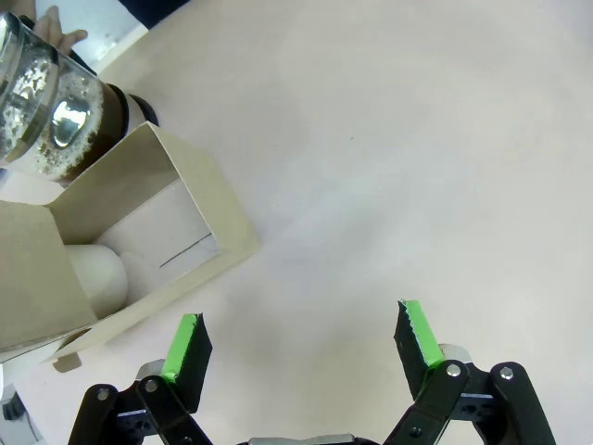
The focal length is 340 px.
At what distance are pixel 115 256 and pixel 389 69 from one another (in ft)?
0.905

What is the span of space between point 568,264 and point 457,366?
0.220 meters

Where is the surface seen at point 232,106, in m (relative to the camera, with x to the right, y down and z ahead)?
(-0.052, -0.099, 0.259)

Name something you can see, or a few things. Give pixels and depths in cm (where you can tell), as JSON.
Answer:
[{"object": "drink", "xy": [97, 130], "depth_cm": 18.0}, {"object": "carrier", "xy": [214, 198]}, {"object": "pitcher", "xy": [51, 121], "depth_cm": 14.6}]

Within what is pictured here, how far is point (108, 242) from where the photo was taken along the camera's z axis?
26.5cm

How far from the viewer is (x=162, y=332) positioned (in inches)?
9.98

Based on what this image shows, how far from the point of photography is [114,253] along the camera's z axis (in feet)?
0.851

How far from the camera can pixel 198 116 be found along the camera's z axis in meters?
0.263

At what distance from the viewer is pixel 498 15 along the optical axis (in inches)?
9.22

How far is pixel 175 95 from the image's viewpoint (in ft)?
0.878

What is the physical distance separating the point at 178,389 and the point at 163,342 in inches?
7.09

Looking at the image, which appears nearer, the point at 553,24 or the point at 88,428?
the point at 88,428

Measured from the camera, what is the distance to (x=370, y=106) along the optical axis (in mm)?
245

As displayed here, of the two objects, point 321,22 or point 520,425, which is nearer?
point 520,425

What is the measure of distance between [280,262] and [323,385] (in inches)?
3.90

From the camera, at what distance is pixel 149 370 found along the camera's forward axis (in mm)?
97

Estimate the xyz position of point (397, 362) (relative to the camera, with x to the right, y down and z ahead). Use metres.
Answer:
(0.075, 0.100, 0.228)
